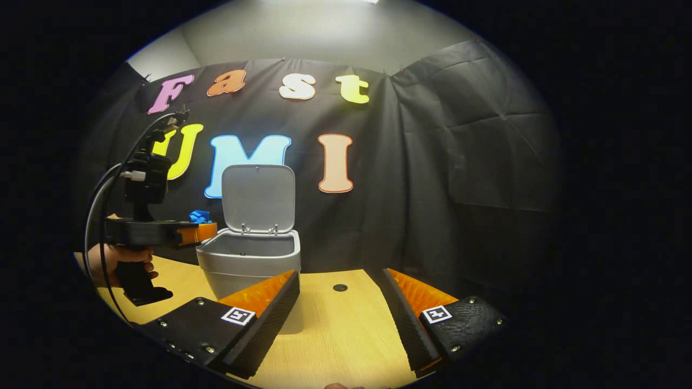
Q: In this picture, how far from the camera is the spot at pixel x=414, y=238? Answer in a sentence.
A: The camera is 82.0 cm from the spot at pixel x=414, y=238.
Q: how far away is the bin at x=248, y=265 from the lid at x=260, y=197
Tell me briefly.
A: Close to 22.9 cm.
Q: Is the lid at x=260, y=197 set back farther from the camera than the spot at pixel x=356, y=292?
A: No
Q: From this vantage point, how far off is the bin at x=248, y=265? Tell me briefly.
A: Roughly 23.6 cm from the viewpoint.
Q: need distance the spot at pixel x=243, y=168 to the spot at pixel x=311, y=107
Tell me briefly.
A: Just about 57.3 cm.
Q: Estimate the distance between the camera and the spot at pixel x=339, y=126. Answer in a sentence.
A: That's 79.2 cm.
Q: Estimate how far from the lens the spot at pixel x=243, y=168 is. Tell me briefly.
A: Roughly 38.0 cm.
